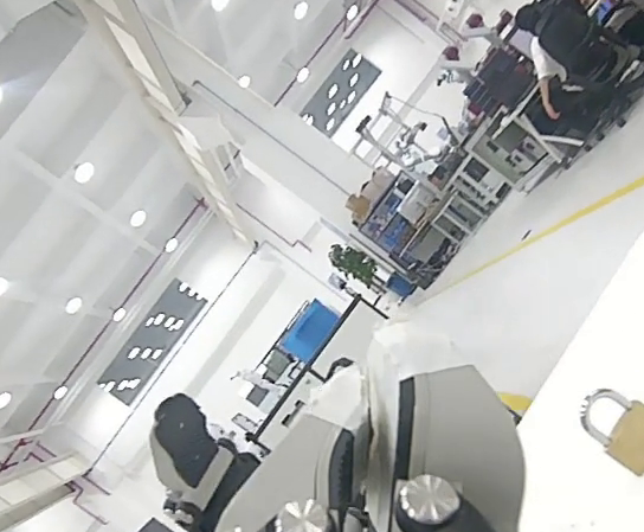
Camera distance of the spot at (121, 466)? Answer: 7.02 meters
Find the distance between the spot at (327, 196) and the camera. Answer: 6.58 meters
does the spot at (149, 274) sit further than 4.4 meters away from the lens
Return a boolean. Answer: true
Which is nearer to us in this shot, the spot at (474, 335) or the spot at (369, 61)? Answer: the spot at (474, 335)
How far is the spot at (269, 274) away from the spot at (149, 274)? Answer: 1.51 meters
